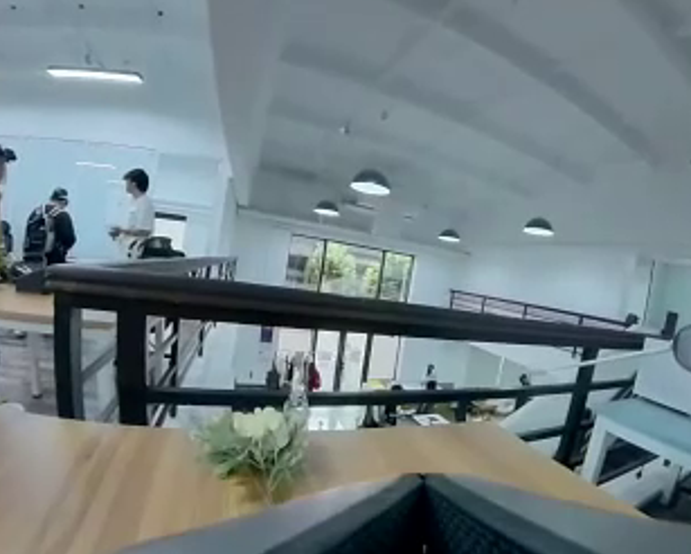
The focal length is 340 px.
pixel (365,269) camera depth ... 6.92 m
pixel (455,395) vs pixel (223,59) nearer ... Pixel (455,395)
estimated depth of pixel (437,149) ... 5.77 m
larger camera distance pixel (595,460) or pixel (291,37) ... Pixel (291,37)
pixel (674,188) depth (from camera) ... 3.74 m
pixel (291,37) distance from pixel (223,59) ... 2.20 m
